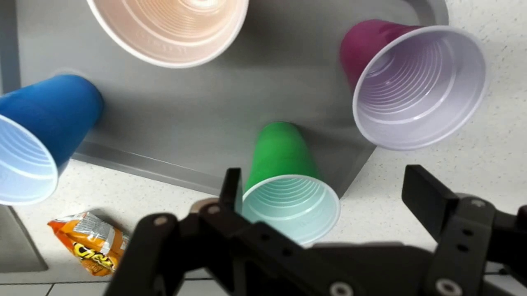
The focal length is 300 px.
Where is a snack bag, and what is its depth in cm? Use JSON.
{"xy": [92, 245], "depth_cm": 39.0}
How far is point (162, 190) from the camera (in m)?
0.41
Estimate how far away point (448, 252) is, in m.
0.08
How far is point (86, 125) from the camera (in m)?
0.29
